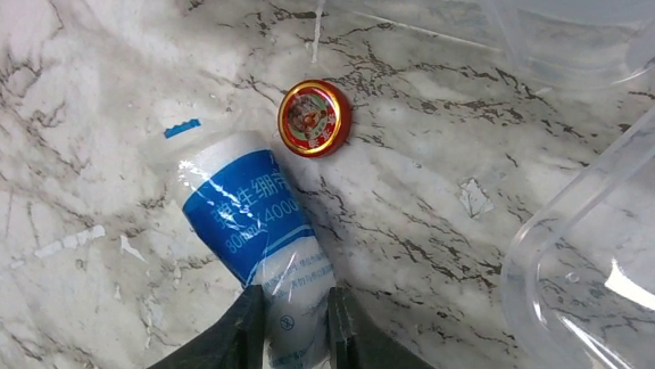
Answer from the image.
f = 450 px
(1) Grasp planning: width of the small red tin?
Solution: About 2.6 centimetres.
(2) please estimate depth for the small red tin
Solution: About 15.0 centimetres.
